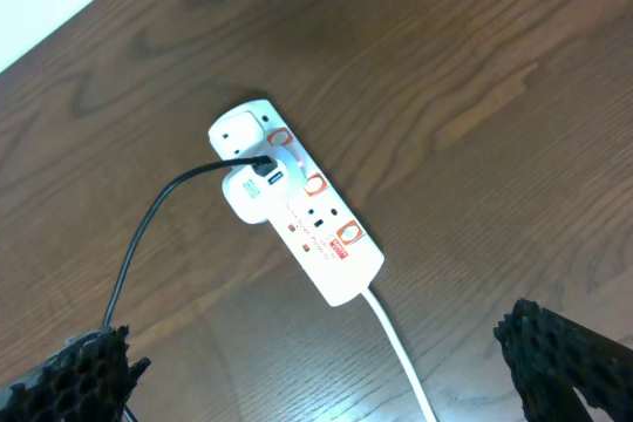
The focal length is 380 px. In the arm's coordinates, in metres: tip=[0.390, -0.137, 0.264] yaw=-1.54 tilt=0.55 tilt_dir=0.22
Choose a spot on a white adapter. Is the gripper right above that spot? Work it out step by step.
White adapter: pixel (285, 194)
Where the gripper would land: (333, 279)
Offset right in the image ≈ -0.040 m
Offset up in the image ≈ 0.072 m
Image right, in the arm's axes = (cos(yaw), sin(yaw)) = (cos(-1.54), sin(-1.54)) = (0.031, -1.000)
Image up, in the arm's axes = (-sin(yaw), cos(yaw)) = (1.000, 0.031)
Move = offset right × image right + offset up × image up = -0.040 × (0.031, -1.000) + 0.072 × (1.000, 0.031) = (0.071, 0.042) m
Target = tip + move = (0.390, -0.137) + (0.071, 0.042) = (0.461, -0.095) m
Distance to move = √(0.071² + 0.042²) = 0.082 m
Lined up (within 0.02 m)? 0.082 ≥ 0.02, so no
